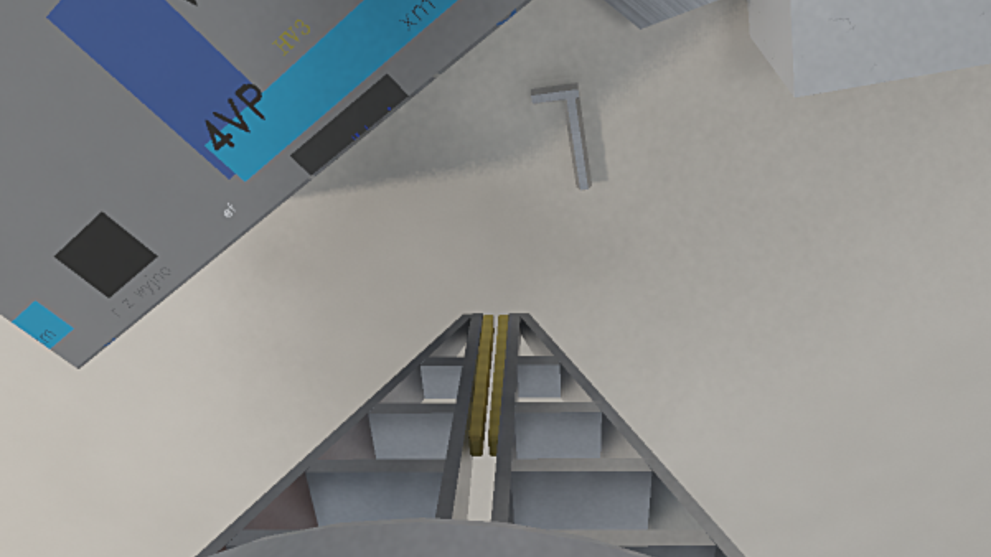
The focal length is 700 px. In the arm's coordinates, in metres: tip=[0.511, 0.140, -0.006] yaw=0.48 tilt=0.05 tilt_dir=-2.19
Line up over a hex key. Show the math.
Hex key: at (572, 126)
Going straight down, the gripper lands at: (525, 127)
Offset right in the picture ≈ 0.013 m
Offset up in the picture ≈ 0.002 m
Picture right, in the arm's axes = (cos(yaw), sin(yaw)) = (cos(0.48), sin(0.48)) = (0.887, 0.462)
Picture up, in the arm's axes = (-sin(yaw), cos(yaw)) = (-0.462, 0.887)
Move = offset right × picture right + offset up × picture up = 0.013 × (0.887, 0.462) + 0.002 × (-0.462, 0.887) = (0.011, 0.008) m
Goal = tip + move = (0.511, 0.140) + (0.011, 0.008) = (0.522, 0.148) m
Length of the move = √(0.011² + 0.008²) = 0.014 m
Lined up before moving (within 0.02 m)? 0.014 < 0.02, so yes
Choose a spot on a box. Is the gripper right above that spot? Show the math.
Box: at (223, 15)
Going straight down, the gripper lands at: (525, 127)
Offset right in the picture ≈ -0.047 m
Offset up in the picture ≈ 0.054 m
Picture right, in the arm's axes = (cos(yaw), sin(yaw)) = (cos(0.48), sin(0.48)) = (0.887, 0.462)
Picture up, in the arm's axes = (-sin(yaw), cos(yaw)) = (-0.462, 0.887)
Move = offset right × picture right + offset up × picture up = -0.047 × (0.887, 0.462) + 0.054 × (-0.462, 0.887) = (-0.067, 0.026) m
Goal = tip + move = (0.511, 0.140) + (-0.067, 0.026) = (0.444, 0.166) m
Length of the move = √((-0.067)² + 0.026²) = 0.072 m
Lined up (within 0.02 m)? 0.072 ≥ 0.02, so no
